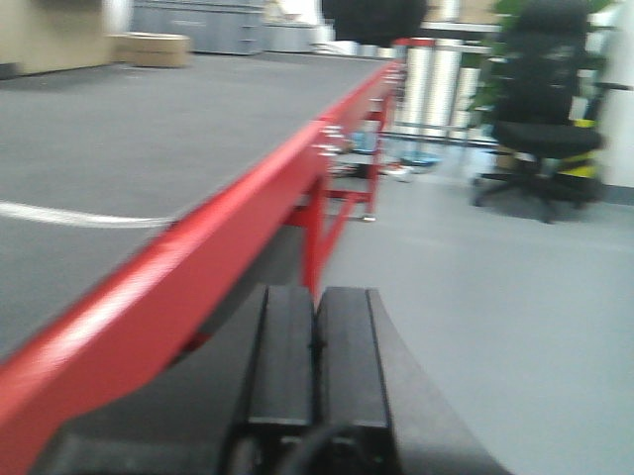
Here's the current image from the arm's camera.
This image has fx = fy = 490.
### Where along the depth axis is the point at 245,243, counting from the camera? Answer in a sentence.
It's roughly 61.1 cm from the lens.

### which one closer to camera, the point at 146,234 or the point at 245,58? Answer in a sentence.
It's the point at 146,234.

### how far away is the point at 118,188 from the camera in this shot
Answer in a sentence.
The camera is 60.4 cm from the point at 118,188.

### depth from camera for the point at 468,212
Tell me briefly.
Approximately 266.4 cm.

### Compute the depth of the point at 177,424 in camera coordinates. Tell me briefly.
Depth: 6.8 cm.

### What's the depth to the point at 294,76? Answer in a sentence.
I'd say 171.1 cm.

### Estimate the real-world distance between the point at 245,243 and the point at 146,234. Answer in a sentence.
It comes to 15.2 cm.

